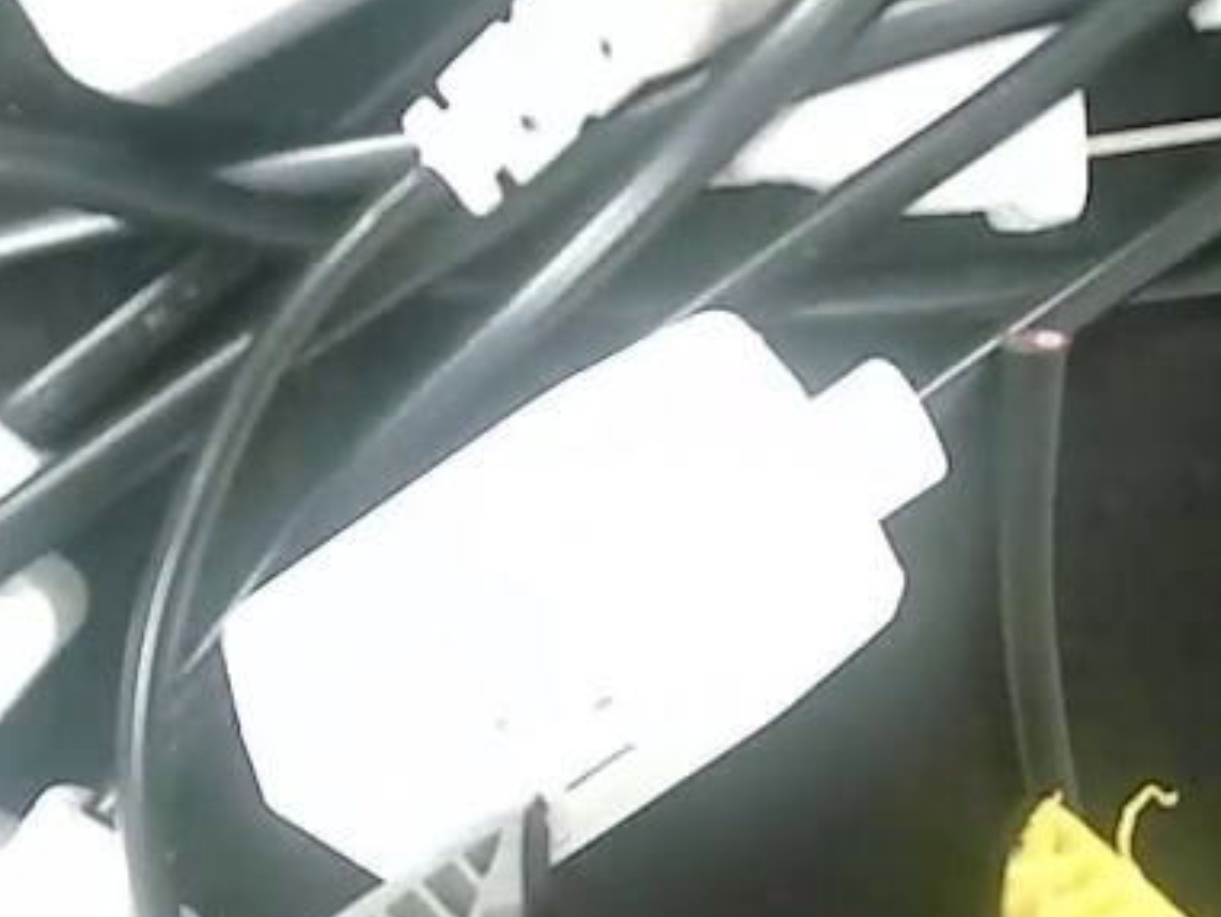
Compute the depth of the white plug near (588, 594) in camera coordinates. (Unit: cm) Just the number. 11.1
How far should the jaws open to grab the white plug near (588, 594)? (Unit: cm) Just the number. 3.3
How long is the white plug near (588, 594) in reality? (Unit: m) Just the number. 0.060
